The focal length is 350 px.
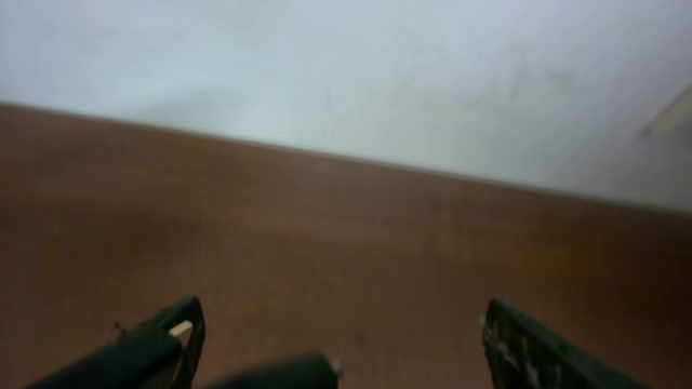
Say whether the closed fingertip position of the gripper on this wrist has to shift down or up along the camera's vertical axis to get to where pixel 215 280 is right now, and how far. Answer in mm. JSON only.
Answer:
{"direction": "down", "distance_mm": 65}

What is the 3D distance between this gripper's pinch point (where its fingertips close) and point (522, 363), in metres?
0.044

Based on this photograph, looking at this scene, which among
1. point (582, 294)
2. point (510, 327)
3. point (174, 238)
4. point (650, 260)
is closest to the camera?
point (510, 327)

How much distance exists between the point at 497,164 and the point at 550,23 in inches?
8.32

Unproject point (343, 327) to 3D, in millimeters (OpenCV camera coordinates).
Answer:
(0, 149, 388)

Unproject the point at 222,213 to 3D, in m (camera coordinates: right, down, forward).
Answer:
(-0.157, 0.027, 0.455)

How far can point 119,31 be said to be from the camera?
0.411 metres

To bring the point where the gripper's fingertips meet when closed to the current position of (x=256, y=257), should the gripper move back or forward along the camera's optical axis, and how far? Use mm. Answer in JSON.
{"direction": "forward", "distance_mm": 330}

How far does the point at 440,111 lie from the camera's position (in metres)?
0.461

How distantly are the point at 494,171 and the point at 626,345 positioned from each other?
0.885 feet

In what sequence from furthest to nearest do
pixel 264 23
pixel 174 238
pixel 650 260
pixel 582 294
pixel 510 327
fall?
pixel 650 260
pixel 582 294
pixel 174 238
pixel 264 23
pixel 510 327

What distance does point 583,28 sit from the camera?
36.4 centimetres

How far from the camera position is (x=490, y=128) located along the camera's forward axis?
1.555 feet

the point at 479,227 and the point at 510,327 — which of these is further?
the point at 479,227

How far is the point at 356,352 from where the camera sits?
14.70 inches

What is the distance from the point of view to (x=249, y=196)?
47.8 cm

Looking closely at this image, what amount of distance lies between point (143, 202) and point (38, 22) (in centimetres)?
23.9

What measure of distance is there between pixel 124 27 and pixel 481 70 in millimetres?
420

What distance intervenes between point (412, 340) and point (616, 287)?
12.00 inches

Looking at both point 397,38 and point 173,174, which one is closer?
point 397,38

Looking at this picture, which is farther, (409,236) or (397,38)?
(409,236)

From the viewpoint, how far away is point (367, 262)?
44.2 centimetres

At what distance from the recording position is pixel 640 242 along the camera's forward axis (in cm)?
52.3

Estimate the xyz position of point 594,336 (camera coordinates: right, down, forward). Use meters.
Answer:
(0.304, 0.174, 0.422)

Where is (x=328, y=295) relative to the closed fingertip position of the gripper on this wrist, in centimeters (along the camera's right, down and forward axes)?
(-1.7, 8.4, 31.3)

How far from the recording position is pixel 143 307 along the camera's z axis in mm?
372

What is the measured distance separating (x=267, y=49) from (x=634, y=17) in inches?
15.31
